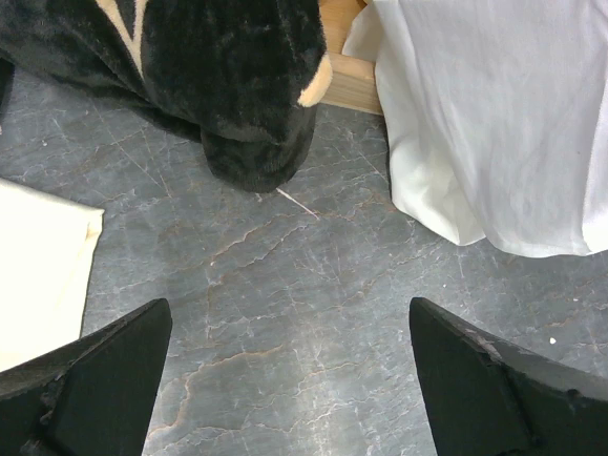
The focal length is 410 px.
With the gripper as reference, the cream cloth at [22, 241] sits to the left.
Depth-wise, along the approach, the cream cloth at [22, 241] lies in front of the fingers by 12 centimeters.
